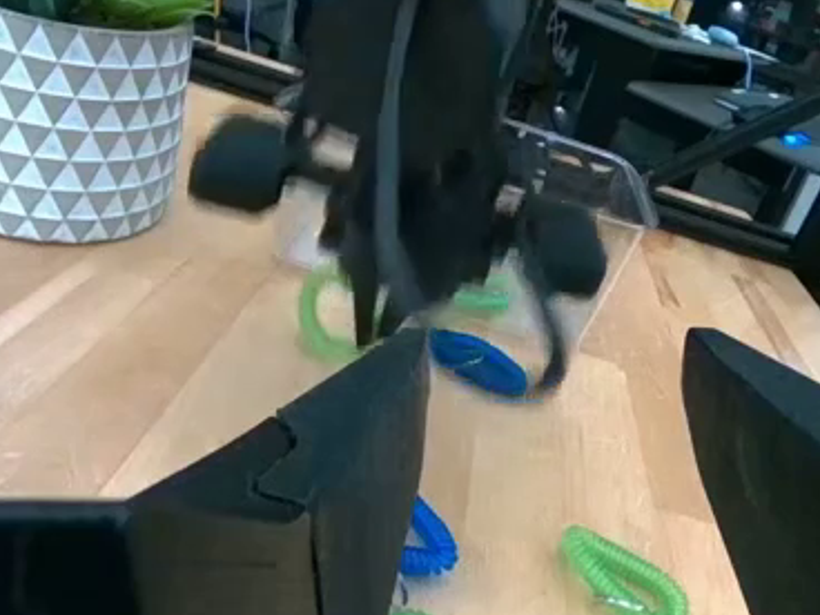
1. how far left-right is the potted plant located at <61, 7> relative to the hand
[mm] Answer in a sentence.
Compared with the fingertips, the potted plant located at <61, 7> sits off to the side by 230 mm to the left.
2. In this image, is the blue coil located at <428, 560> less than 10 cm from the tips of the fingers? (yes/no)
No.
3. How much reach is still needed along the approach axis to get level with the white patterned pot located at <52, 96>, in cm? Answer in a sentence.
The forward distance from the fingertips along the approach axis to the white patterned pot located at <52, 96> is 27 cm.
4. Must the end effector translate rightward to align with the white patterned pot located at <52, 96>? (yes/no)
No.
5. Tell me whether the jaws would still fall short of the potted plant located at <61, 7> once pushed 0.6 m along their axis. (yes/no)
No.
